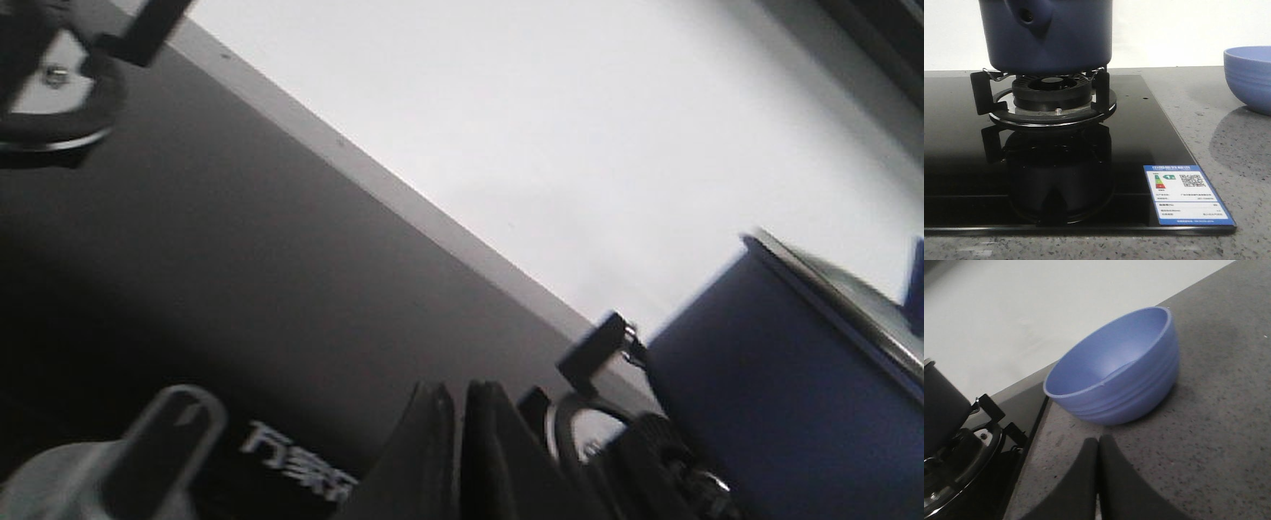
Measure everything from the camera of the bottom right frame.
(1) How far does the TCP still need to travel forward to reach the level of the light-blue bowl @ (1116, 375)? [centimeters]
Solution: Around 9.5 cm
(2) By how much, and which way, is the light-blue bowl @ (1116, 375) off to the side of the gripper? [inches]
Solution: Right 0.6 in
